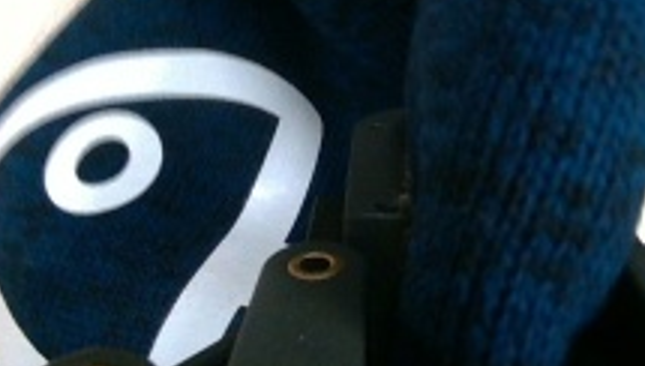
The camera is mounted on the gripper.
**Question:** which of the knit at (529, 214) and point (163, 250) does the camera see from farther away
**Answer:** point (163, 250)

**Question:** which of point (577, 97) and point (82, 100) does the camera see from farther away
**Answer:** point (82, 100)

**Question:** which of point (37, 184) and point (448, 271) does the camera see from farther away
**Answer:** point (37, 184)

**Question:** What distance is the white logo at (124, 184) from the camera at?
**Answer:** 16.3 cm

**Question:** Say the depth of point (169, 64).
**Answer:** 17.1 cm

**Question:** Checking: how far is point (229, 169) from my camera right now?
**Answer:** 16.9 cm

